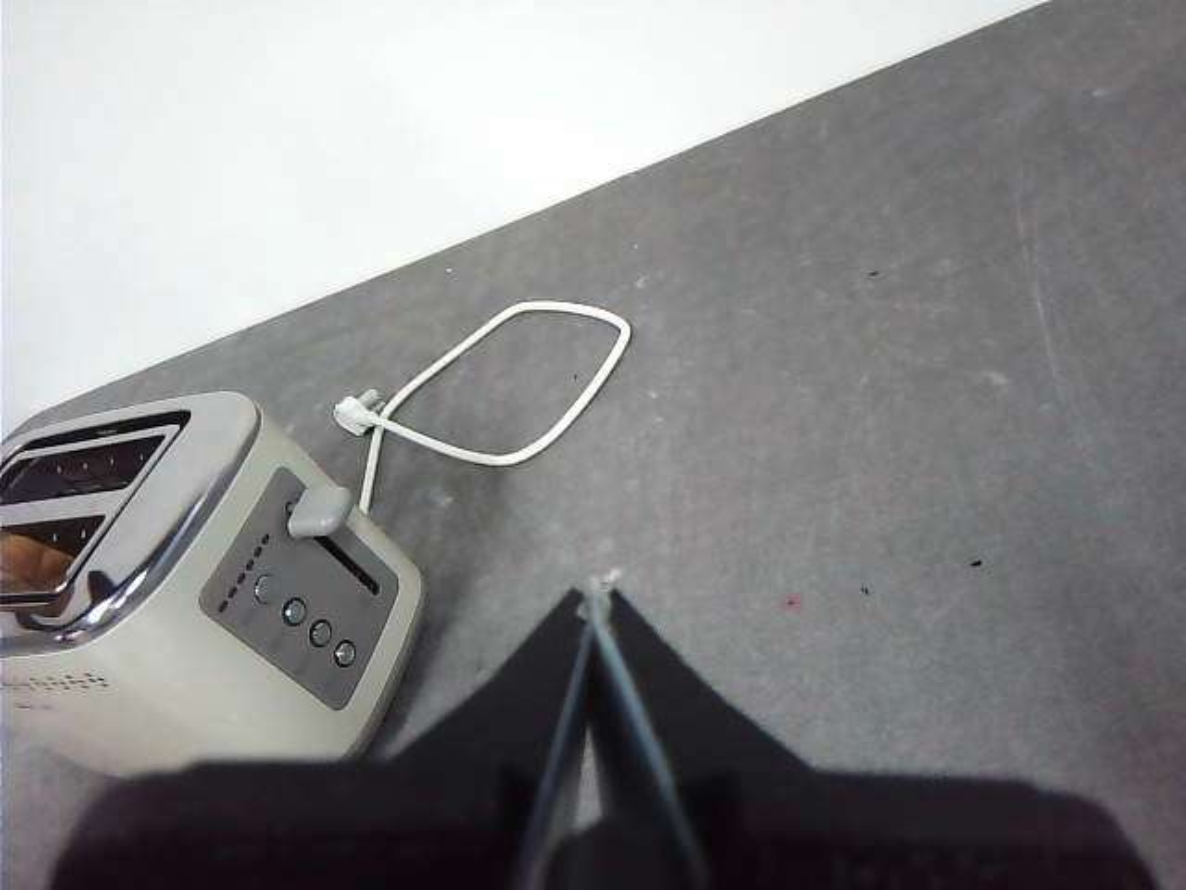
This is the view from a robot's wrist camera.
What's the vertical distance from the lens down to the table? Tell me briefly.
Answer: The lens's height over the table is 365 mm.
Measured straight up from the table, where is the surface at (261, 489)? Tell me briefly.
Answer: Measured up from the table, the surface at (261, 489) is at 152 mm.
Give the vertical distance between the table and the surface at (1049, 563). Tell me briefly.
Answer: The surface at (1049, 563) is 0 mm above the table.
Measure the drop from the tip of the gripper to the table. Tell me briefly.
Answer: To bring its tips level with the table, the hand must descend 261 mm.
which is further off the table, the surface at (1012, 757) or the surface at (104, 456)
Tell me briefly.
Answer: Of the surface at (1012, 757) and the surface at (104, 456), the surface at (104, 456) is higher.
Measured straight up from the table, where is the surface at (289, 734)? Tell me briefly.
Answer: Measured up from the table, the surface at (289, 734) is at 64 mm.
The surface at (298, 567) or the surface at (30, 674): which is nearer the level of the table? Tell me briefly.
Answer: Of the surface at (298, 567) and the surface at (30, 674), the surface at (298, 567) is lower.
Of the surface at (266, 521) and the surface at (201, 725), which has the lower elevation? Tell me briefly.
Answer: Of the surface at (266, 521) and the surface at (201, 725), the surface at (201, 725) is lower.
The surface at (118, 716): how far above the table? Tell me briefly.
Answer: The surface at (118, 716) is 120 mm above the table.
